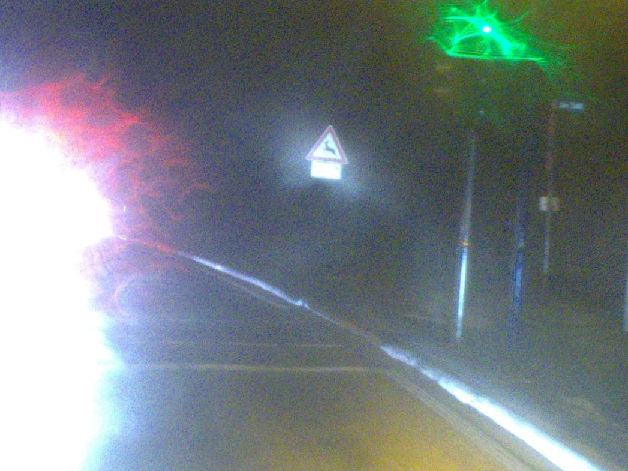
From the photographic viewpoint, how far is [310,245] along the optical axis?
134ft

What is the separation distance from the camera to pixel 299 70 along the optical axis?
4086cm

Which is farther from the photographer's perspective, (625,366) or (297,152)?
(297,152)

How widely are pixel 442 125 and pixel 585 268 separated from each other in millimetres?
9598

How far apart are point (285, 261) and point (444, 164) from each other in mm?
3712

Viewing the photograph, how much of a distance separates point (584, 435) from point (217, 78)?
2845cm

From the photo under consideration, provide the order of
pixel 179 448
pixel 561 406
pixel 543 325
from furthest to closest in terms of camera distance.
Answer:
pixel 543 325, pixel 561 406, pixel 179 448

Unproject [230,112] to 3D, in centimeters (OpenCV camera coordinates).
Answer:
(-166, -243, 4094)

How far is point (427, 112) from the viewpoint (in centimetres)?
4084

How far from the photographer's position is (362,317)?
4097 centimetres

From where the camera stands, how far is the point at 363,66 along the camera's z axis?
40842mm

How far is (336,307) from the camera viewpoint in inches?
1612

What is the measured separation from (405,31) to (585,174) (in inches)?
392

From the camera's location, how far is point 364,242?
41.0m

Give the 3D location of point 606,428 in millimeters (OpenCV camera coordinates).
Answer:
(1964, 1286, 13775)

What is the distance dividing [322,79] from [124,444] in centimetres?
2836

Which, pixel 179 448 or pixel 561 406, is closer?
pixel 179 448

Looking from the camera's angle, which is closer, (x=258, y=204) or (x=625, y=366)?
(x=625, y=366)

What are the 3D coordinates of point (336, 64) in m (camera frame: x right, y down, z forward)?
(0.45, -3.37, 40.83)

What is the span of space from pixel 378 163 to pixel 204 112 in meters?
3.61

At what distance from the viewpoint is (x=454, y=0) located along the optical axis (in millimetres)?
40661

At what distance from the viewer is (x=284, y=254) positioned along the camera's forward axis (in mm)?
40961

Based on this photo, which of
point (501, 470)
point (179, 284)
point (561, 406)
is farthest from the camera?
point (179, 284)
